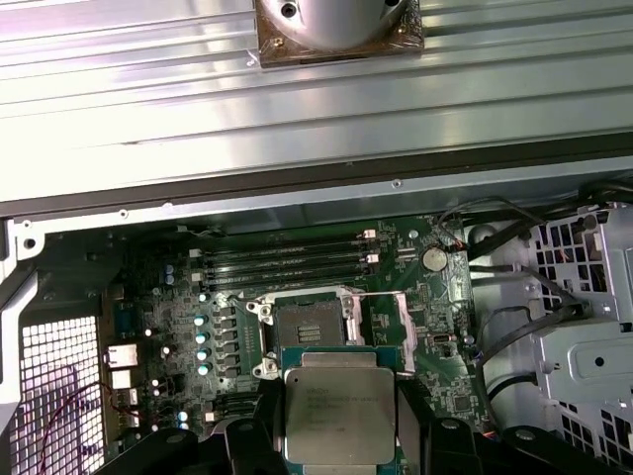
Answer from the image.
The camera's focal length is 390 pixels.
Question: Of the two, the point at (x=4, y=233) and the point at (x=266, y=339), which is closest to the camera? Answer in a sentence.
Answer: The closer one is the point at (x=4, y=233).

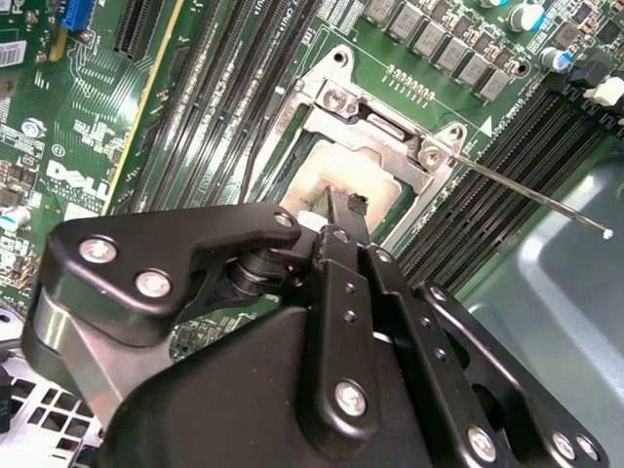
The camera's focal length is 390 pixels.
Question: Of the two, the point at (x=494, y=108) and the point at (x=364, y=411), which is closest to the camera? Answer in a sentence.
Answer: The closer one is the point at (x=364, y=411).

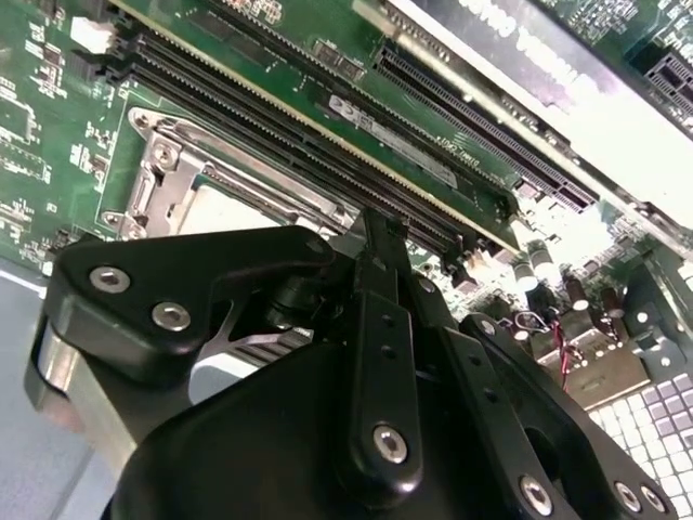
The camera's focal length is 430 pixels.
Question: Of the two, the point at (x=259, y=425) and the point at (x=637, y=250), which is closest to the camera? Answer in a sentence.
Answer: The closer one is the point at (x=259, y=425).

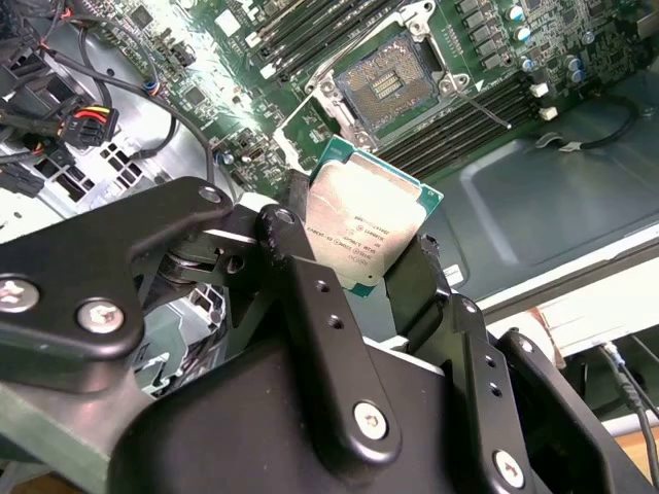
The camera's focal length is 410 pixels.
Question: Of the two, the point at (x=89, y=97) and the point at (x=267, y=402), which is closest to the camera? Answer in a sentence.
Answer: The closer one is the point at (x=267, y=402).

